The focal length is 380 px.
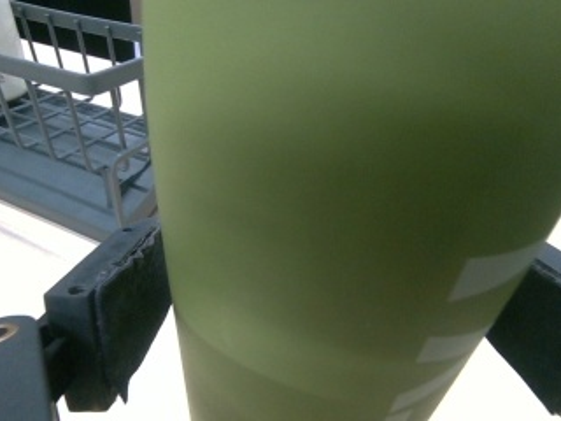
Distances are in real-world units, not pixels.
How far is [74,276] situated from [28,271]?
0.570 ft

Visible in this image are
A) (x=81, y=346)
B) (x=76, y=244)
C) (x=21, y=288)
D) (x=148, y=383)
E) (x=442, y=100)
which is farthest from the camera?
(x=76, y=244)

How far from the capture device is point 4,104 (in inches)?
8.19

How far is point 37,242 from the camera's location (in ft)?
0.738

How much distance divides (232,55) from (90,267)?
0.175 feet

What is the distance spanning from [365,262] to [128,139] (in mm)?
254

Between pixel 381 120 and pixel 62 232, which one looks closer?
pixel 381 120

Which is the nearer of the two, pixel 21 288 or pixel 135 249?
pixel 135 249

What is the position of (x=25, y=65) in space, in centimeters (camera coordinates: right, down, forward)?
(-11.8, -6.7, 17.5)

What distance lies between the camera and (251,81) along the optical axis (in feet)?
0.124

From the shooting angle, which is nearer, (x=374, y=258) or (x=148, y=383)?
(x=374, y=258)

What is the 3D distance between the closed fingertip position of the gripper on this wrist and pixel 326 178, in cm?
7.3

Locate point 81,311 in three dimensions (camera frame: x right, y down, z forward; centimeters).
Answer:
(-3.3, 1.7, 6.3)

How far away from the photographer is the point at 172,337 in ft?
0.603

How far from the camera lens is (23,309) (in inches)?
7.42

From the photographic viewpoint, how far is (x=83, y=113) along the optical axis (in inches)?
11.21

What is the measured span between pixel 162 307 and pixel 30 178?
21.3cm

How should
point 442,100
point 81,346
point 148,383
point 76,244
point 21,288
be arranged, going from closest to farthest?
1. point 442,100
2. point 81,346
3. point 148,383
4. point 21,288
5. point 76,244

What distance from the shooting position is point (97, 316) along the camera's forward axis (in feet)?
0.215

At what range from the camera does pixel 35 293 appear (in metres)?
0.197

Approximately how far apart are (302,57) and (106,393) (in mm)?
68

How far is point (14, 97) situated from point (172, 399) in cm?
24.9

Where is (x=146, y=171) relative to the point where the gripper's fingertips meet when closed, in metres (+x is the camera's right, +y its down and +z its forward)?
(-0.095, -0.034, 0.132)

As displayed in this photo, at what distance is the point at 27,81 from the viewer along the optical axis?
0.187 metres

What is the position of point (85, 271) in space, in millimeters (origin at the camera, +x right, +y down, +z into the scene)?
(-36, 11, 70)

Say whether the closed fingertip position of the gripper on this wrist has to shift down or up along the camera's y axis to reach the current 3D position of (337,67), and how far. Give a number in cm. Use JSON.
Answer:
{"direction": "up", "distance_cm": 2.2}

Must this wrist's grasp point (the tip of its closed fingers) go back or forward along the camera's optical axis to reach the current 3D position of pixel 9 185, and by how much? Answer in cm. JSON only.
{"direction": "forward", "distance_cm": 13.2}
